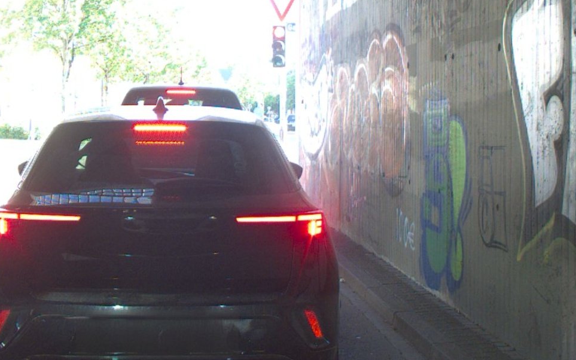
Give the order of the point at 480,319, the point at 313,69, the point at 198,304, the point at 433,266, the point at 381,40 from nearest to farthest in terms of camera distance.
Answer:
1. the point at 198,304
2. the point at 480,319
3. the point at 433,266
4. the point at 381,40
5. the point at 313,69

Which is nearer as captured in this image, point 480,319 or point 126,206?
point 126,206

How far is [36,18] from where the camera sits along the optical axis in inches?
2075

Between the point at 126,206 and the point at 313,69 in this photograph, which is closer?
the point at 126,206

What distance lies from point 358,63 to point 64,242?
7.23 m

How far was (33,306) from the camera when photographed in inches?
170

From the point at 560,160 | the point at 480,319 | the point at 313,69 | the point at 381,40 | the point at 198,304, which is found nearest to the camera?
the point at 198,304

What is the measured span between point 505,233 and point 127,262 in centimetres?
300

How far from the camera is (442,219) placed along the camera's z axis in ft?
25.8

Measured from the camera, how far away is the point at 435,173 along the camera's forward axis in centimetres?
805

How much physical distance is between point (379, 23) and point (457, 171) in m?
3.06

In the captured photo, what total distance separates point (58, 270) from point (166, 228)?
0.51 meters

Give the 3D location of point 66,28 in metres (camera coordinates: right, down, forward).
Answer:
(-12.14, -7.92, 52.00)

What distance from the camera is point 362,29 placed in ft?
35.8

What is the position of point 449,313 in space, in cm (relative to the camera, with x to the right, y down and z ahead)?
(117, 92, 723)

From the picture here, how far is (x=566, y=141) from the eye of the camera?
5533mm

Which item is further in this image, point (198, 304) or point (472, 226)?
point (472, 226)

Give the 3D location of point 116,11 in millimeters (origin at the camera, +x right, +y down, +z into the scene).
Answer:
(-9785, -9226, 54371)

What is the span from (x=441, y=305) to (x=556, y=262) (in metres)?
1.97

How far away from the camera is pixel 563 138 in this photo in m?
5.62

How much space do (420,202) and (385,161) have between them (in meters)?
1.36

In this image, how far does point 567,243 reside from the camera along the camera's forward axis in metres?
5.52

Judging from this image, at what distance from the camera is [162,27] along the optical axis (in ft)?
252
